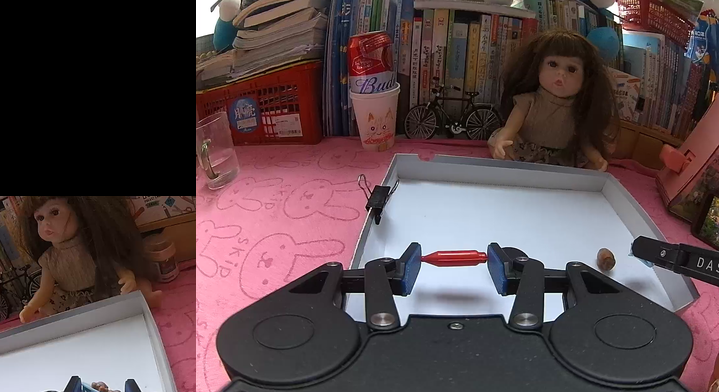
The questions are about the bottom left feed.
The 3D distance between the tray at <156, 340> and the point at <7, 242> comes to 38.5 centimeters.
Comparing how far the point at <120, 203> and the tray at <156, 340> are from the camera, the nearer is the tray at <156, 340>.
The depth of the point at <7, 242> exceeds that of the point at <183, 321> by 19.6 centimeters.
